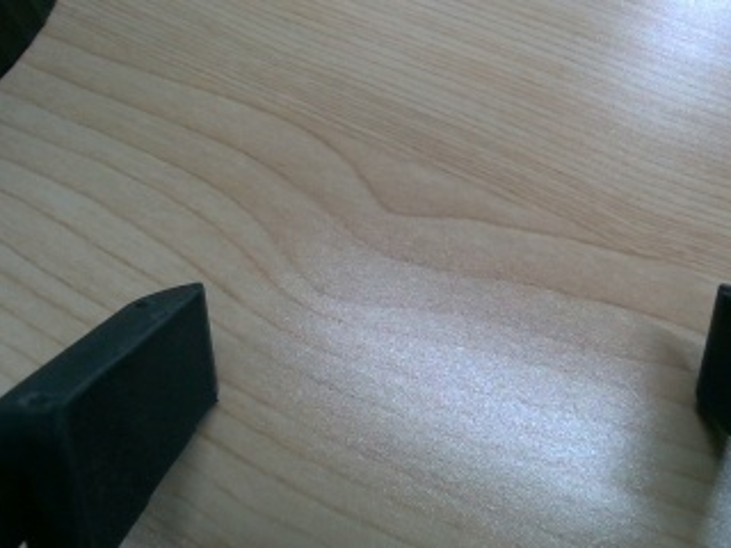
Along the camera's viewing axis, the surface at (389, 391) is 3.9 in out.
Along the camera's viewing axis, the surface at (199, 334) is 3.3 in out.
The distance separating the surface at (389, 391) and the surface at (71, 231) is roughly 3.3 in.
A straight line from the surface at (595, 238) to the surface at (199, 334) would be 3.4 in long.
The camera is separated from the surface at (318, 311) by 4.3 in.
